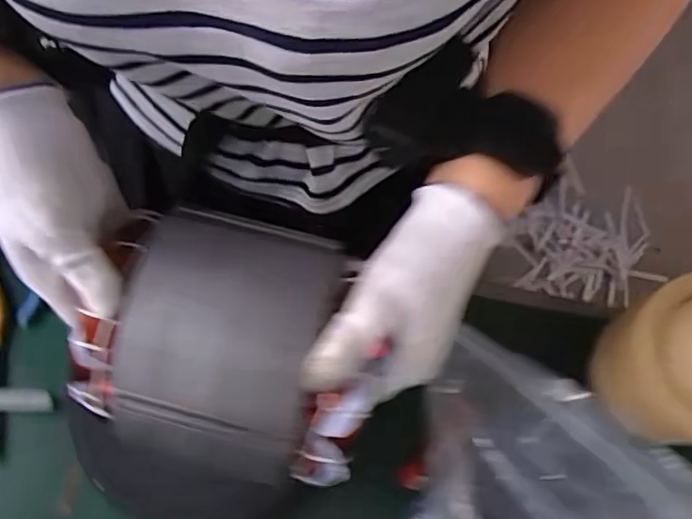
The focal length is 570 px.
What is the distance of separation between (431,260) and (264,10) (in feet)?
0.440

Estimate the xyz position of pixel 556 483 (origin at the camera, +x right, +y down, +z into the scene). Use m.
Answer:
(0.127, 0.140, 0.356)

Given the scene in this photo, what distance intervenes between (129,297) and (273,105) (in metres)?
0.118

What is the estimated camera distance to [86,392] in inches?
11.82

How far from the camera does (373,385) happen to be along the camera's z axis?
291mm

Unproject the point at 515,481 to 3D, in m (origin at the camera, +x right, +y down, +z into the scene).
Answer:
(0.104, 0.141, 0.359)

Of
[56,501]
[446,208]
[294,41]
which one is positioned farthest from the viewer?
[56,501]

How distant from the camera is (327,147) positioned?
0.420 meters

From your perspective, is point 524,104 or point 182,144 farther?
point 182,144

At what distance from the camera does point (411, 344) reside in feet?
0.949

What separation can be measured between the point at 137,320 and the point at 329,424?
11.4cm

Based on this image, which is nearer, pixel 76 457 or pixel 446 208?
pixel 446 208

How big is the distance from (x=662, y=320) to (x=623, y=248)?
119.8 centimetres

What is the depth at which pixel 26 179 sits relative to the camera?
0.266m

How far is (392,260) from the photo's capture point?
29.3 centimetres

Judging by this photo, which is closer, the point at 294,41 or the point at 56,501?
the point at 294,41

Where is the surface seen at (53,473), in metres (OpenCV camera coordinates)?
(-0.216, 0.157, 0.380)

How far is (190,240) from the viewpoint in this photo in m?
0.307

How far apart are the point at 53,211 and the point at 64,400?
0.653 feet

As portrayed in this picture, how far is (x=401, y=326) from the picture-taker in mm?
285

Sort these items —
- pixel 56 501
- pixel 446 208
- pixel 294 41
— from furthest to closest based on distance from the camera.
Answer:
pixel 56 501 → pixel 446 208 → pixel 294 41

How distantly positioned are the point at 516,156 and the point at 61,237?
0.741 feet

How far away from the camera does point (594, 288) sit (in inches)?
57.29
